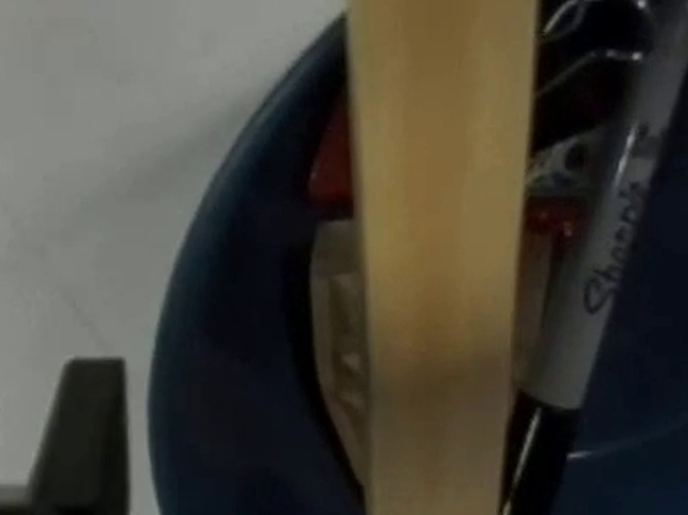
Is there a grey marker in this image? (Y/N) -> Y
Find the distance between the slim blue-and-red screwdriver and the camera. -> I'd need a view that shows the slim blue-and-red screwdriver, and this one doesn't.
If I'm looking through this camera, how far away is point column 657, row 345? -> about 278 mm
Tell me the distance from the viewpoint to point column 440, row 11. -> about 151 mm
